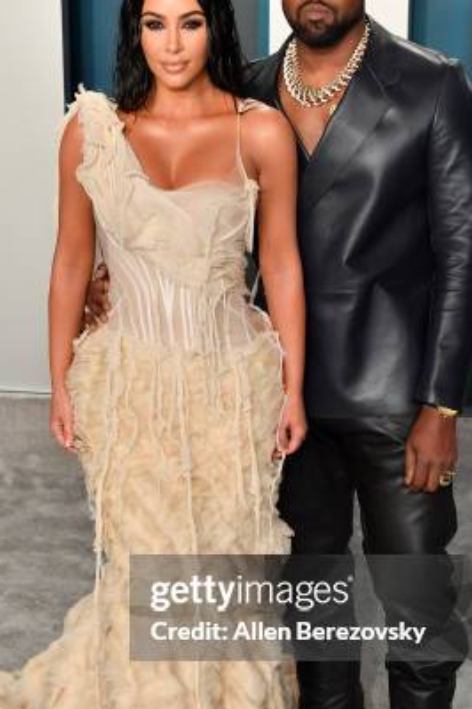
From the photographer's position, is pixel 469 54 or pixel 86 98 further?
pixel 469 54

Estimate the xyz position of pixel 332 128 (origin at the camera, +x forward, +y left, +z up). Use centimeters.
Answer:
(248, -17, 39)

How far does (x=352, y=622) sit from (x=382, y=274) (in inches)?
30.9

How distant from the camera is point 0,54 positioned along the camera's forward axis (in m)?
5.00

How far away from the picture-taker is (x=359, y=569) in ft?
14.6

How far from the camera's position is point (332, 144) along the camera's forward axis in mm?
2480

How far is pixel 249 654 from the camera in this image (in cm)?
259

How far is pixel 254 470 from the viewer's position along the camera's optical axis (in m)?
2.55

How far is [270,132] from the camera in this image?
2442 millimetres

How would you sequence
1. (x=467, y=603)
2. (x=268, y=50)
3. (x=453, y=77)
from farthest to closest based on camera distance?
(x=268, y=50)
(x=467, y=603)
(x=453, y=77)

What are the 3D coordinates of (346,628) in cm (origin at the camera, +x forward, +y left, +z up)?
(284, -23, -55)

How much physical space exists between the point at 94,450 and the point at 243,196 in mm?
541

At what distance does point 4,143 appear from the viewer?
5071mm

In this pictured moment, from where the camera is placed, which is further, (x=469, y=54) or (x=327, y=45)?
(x=469, y=54)

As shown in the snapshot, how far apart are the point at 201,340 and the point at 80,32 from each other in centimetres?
293

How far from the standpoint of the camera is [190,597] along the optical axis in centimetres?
251

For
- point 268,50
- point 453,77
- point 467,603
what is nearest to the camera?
point 453,77

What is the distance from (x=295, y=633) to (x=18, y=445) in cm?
248

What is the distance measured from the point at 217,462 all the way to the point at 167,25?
766mm

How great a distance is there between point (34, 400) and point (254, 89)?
107 inches

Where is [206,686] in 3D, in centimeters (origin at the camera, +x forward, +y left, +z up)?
(251, 5, -60)

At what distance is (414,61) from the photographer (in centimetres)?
247

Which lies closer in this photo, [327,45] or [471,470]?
[327,45]
